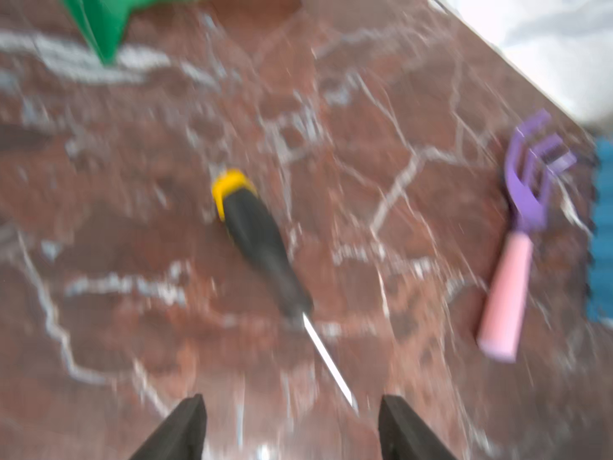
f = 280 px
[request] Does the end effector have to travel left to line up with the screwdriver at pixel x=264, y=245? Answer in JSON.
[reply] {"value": true}
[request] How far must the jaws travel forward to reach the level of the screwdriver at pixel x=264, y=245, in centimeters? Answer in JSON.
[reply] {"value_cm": 7.7}
